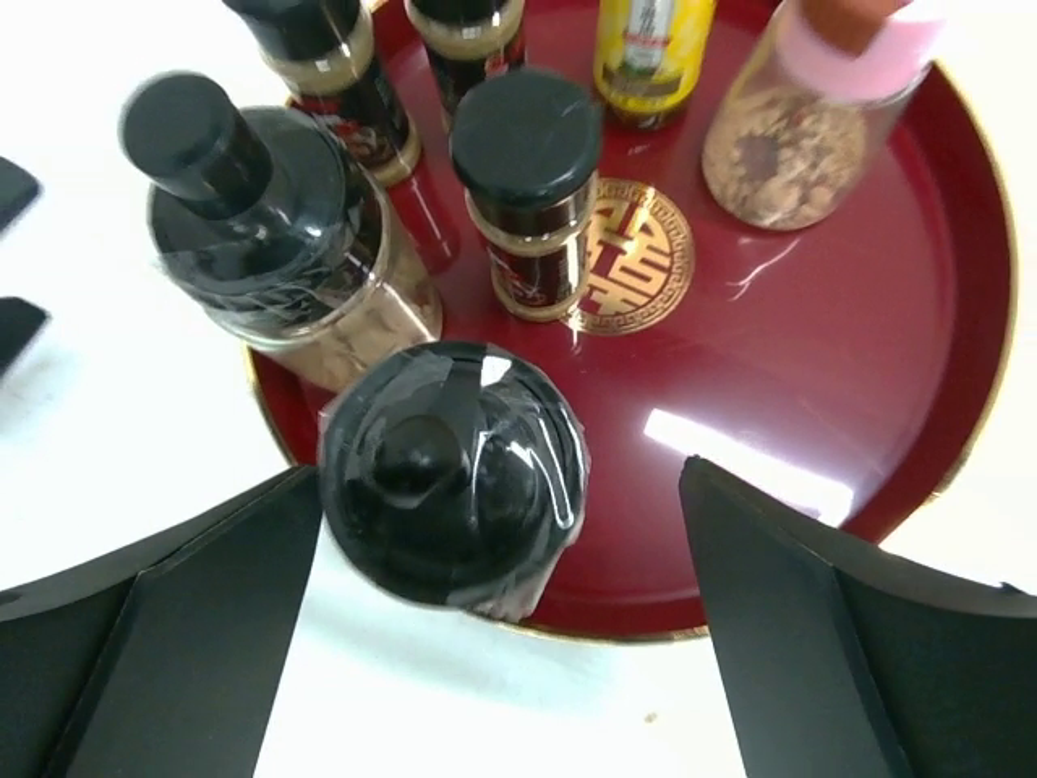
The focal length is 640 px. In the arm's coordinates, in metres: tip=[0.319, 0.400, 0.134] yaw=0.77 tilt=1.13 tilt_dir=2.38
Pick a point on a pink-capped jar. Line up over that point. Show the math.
Pink-capped jar: at (819, 96)
Spot straight below the gripper: (500, 477)
Offset right in the picture ≈ 0.095 m
Offset up in the picture ≈ 0.117 m
Picture right, in the arm's axes = (cos(yaw), sin(yaw)) = (cos(0.77), sin(0.77)) = (0.718, 0.696)
Picture up, in the arm's axes = (-sin(yaw), cos(yaw)) = (-0.696, 0.718)
Move = offset right · picture right + offset up · picture up = 0.095 · (0.718, 0.696) + 0.117 · (-0.696, 0.718) = (-0.013, 0.150) m
New position = tip + move = (0.319, 0.400) + (-0.013, 0.150) = (0.306, 0.550) m
Distance to move = √((-0.013)² + 0.150²) = 0.151 m
Lined up to begin with (within 0.02 m)? 0.151 ≥ 0.02, so no
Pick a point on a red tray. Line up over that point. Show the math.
Red tray: at (822, 360)
Spot straight below the gripper: (500, 477)
Offset right in the picture ≈ 0.117 m
Offset up in the picture ≈ 0.058 m
Picture right, in the arm's axes = (cos(yaw), sin(yaw)) = (cos(0.77), sin(0.77)) = (0.718, 0.696)
Picture up, in the arm's axes = (-sin(yaw), cos(yaw)) = (-0.696, 0.718)
Move = offset right · picture right + offset up · picture up = 0.117 · (0.718, 0.696) + 0.058 · (-0.696, 0.718) = (0.044, 0.123) m
New position = tip + move = (0.319, 0.400) + (0.044, 0.123) = (0.363, 0.523) m
Distance to move = √(0.044² + 0.123²) = 0.131 m
Lined up to begin with (within 0.02 m)? 0.131 ≥ 0.02, so no
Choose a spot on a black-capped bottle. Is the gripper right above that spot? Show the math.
Black-capped bottle: at (271, 227)
Spot straight below the gripper: (500, 477)
Offset right in the picture ≈ -0.055 m
Offset up in the picture ≈ 0.061 m
Picture right, in the arm's axes = (cos(yaw), sin(yaw)) = (cos(0.77), sin(0.77)) = (0.718, 0.696)
Picture up, in the arm's axes = (-sin(yaw), cos(yaw)) = (-0.696, 0.718)
Move = offset right · picture right + offset up · picture up = -0.055 · (0.718, 0.696) + 0.061 · (-0.696, 0.718) = (-0.082, 0.006) m
New position = tip + move = (0.319, 0.400) + (-0.082, 0.006) = (0.237, 0.406) m
Distance to move = √((-0.082)² + 0.006²) = 0.082 m
Lined up (within 0.02 m)? 0.082 ≥ 0.02, so no
